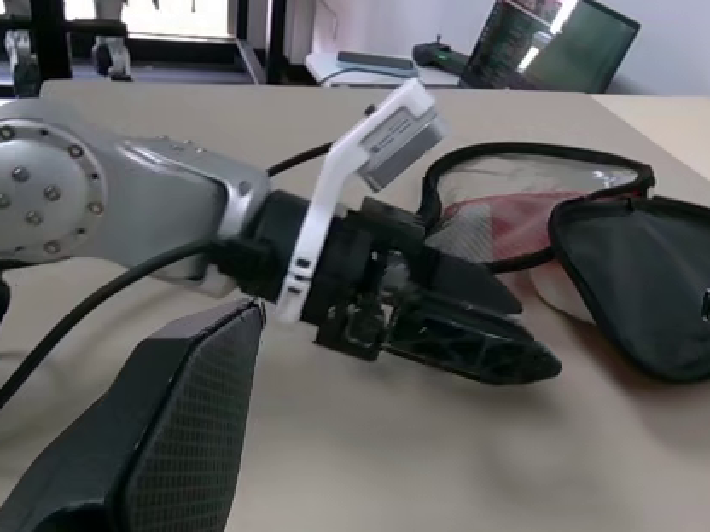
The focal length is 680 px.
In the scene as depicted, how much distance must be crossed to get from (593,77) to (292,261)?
796mm

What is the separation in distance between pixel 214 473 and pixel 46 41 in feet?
4.007

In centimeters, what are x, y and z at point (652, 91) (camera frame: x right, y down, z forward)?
(45.4, -26.7, 97.3)

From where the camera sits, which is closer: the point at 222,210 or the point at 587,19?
the point at 222,210

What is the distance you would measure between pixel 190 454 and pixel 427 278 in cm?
23.9

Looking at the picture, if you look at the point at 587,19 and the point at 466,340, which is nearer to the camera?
the point at 466,340

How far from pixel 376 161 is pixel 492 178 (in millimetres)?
330

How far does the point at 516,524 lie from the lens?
0.289m

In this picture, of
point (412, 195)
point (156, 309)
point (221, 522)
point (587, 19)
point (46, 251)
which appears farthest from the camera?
point (587, 19)

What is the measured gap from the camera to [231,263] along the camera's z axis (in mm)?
293

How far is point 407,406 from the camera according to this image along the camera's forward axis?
33.8cm

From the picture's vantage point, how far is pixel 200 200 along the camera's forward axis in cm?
28.3

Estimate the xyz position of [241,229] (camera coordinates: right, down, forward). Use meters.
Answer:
(-0.047, -0.016, 0.287)

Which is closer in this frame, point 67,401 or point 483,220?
point 67,401

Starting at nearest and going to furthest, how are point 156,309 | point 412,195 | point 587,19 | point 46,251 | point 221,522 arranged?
point 221,522 < point 46,251 < point 156,309 < point 412,195 < point 587,19

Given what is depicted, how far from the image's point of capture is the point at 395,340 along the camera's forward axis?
0.963ft

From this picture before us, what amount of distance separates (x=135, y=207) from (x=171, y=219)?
1.5cm

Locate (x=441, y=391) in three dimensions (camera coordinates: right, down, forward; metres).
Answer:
(0.046, 0.066, 0.349)

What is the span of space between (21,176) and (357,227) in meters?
0.130

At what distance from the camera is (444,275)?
12.36 inches

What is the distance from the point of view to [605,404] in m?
0.357

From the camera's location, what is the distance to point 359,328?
29.1 centimetres

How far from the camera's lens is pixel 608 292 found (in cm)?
37.5
